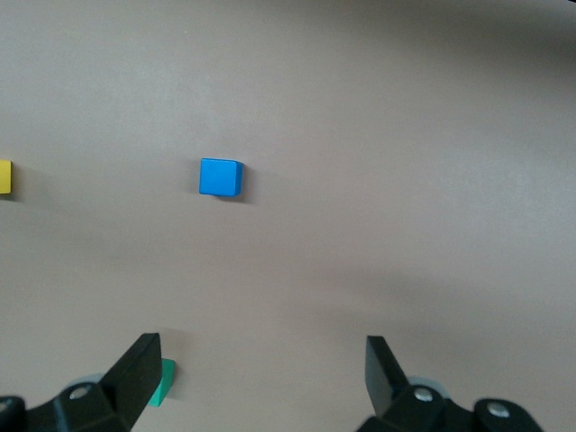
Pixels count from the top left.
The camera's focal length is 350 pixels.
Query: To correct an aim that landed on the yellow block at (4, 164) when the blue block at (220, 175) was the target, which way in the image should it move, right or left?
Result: right
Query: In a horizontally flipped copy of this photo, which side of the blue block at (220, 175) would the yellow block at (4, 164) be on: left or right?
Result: right
